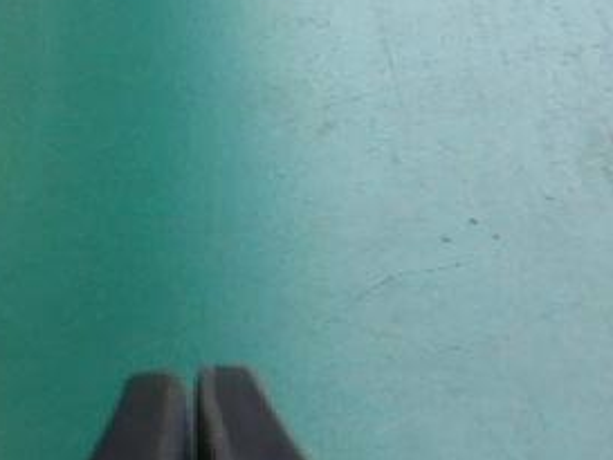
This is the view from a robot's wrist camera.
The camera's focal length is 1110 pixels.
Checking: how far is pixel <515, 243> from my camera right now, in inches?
14.6
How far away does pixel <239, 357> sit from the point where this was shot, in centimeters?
33.8
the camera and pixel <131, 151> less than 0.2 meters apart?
Nope
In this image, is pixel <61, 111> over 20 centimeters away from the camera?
Yep
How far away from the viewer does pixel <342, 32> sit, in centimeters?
46.6
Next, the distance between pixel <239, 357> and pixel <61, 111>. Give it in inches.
6.0
